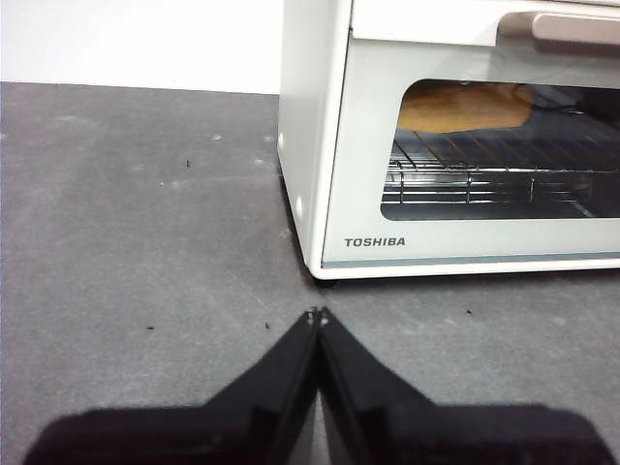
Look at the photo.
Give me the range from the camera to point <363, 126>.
Roughly 23.7 centimetres.

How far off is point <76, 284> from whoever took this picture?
Roughly 30.0 centimetres.

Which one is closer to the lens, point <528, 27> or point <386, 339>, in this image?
Point <528, 27>.

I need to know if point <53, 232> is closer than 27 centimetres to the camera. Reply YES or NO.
NO.

